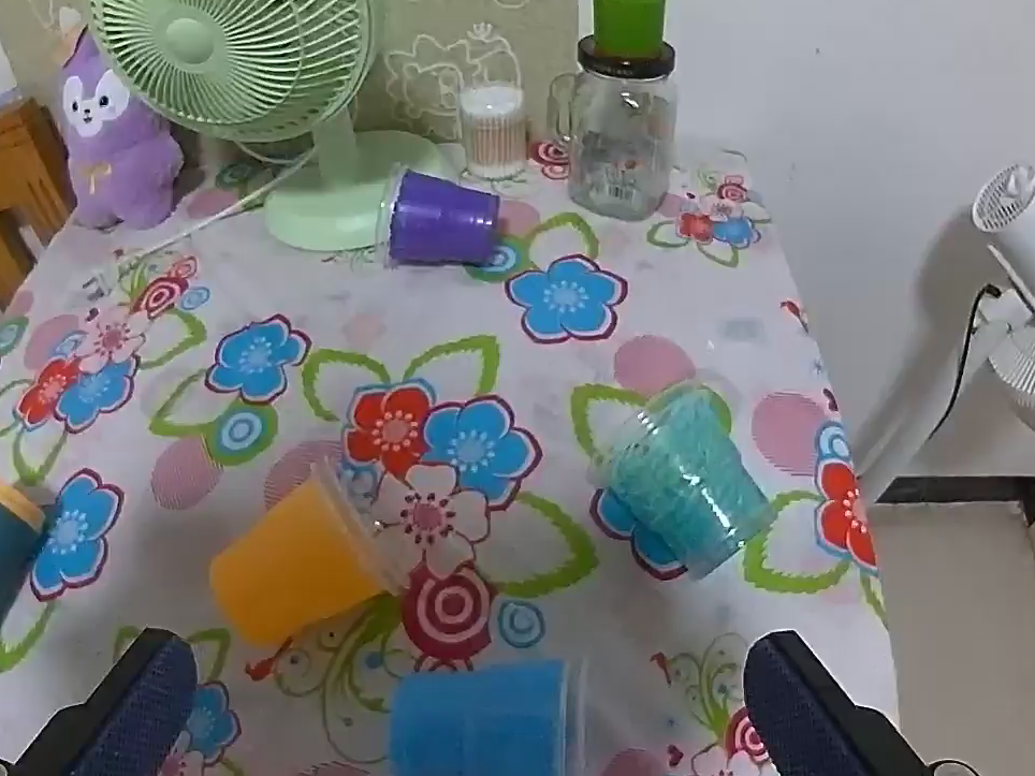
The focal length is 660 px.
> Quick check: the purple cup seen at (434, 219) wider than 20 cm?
No
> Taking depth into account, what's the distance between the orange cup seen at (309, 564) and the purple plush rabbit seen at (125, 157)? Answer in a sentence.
Between the orange cup seen at (309, 564) and the purple plush rabbit seen at (125, 157), the distance is 47.4 cm.
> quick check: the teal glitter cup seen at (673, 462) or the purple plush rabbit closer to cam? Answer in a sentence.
Of the teal glitter cup seen at (673, 462) and the purple plush rabbit, the shallower in depth is the teal glitter cup.
